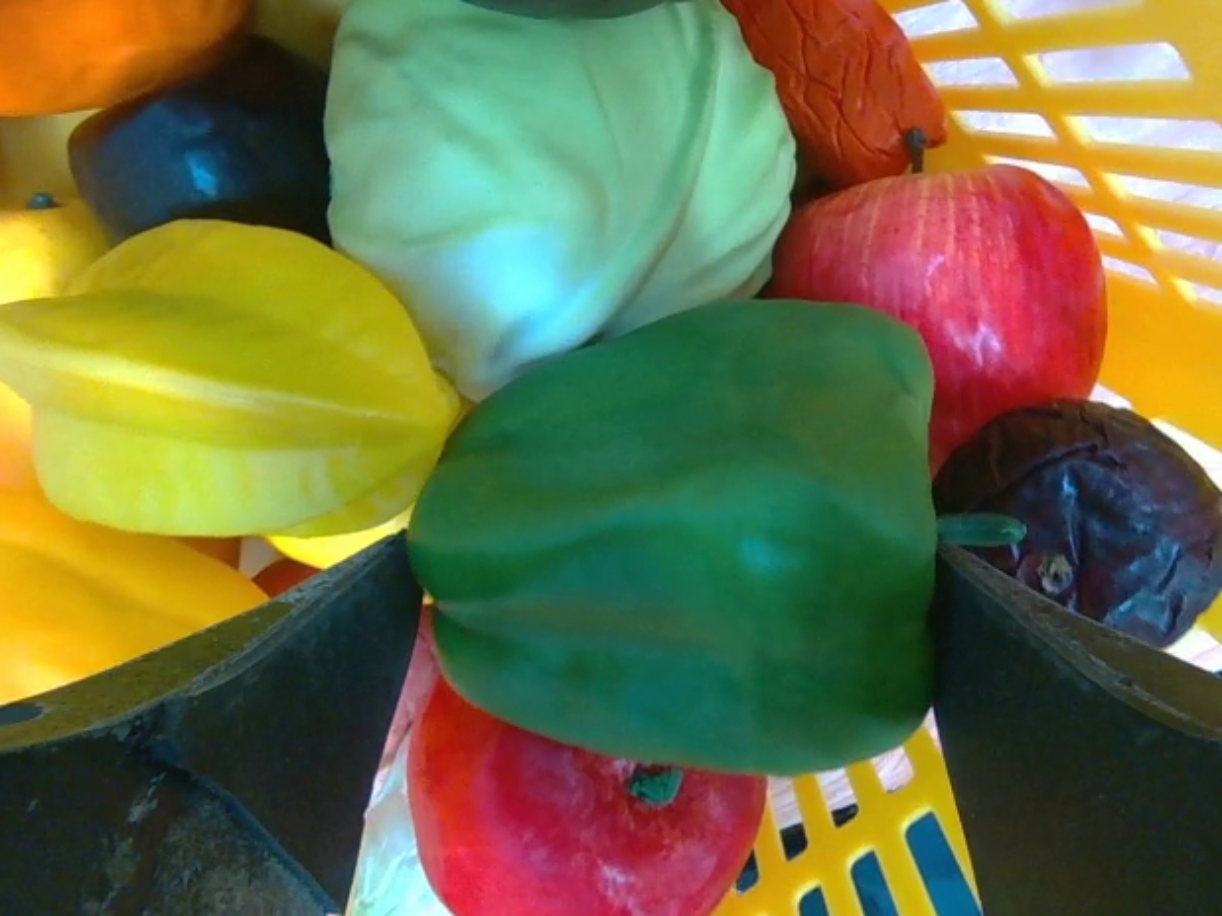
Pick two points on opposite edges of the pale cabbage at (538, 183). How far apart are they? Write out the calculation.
True size ≈ 8.7 cm
Endpoints: (332, 183), (792, 183)
Size in the image = 792 - 332 = 460 px
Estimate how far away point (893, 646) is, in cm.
12.0
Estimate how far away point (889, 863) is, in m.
0.169
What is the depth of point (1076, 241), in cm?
17.3
